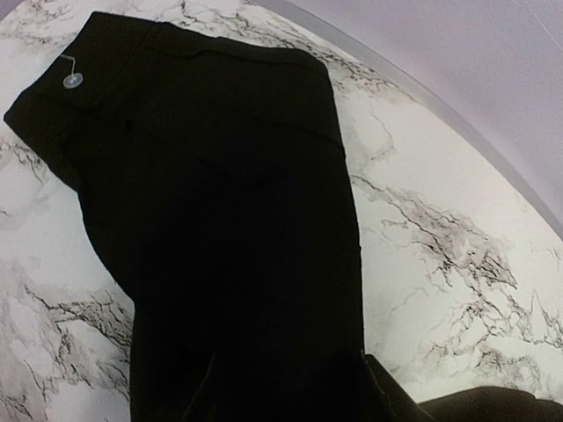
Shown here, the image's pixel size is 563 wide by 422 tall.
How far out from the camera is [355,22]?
0.171 metres

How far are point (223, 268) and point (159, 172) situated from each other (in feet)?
0.144

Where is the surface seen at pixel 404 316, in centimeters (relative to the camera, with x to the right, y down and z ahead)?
(5.7, 4.8, 13.1)

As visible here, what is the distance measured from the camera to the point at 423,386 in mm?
124

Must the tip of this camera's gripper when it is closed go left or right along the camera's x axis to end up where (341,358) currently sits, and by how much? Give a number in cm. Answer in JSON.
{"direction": "right", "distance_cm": 2.0}

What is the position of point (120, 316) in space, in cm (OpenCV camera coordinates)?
(-7.1, 4.3, 10.9)

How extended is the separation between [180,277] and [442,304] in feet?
0.418

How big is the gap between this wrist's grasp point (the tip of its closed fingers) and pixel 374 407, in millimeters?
32

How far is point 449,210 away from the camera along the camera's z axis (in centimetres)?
15.0

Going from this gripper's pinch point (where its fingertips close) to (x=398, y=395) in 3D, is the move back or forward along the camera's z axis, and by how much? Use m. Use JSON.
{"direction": "back", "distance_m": 0.029}

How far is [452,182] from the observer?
0.156m

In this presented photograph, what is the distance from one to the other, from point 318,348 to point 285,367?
14 mm

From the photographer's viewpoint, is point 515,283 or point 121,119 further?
point 515,283

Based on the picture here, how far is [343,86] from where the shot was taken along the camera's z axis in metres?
0.156

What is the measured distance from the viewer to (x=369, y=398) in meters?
0.078

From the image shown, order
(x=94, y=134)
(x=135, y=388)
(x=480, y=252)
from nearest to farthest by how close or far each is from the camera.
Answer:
1. (x=135, y=388)
2. (x=94, y=134)
3. (x=480, y=252)

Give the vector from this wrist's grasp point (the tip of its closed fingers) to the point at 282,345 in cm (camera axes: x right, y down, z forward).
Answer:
(-0.2, -0.9, 0.4)

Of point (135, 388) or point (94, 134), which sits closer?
point (135, 388)

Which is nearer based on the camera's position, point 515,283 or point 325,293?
point 325,293

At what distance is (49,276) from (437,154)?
216 mm

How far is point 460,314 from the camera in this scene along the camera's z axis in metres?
0.137

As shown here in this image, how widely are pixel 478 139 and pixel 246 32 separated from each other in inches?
6.60

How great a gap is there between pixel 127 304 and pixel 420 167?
16.3 centimetres

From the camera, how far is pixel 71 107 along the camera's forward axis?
0.115m

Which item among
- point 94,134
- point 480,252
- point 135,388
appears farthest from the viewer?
point 480,252

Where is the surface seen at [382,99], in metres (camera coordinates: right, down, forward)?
(0.056, -0.069, 0.160)

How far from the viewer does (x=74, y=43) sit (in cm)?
12.7
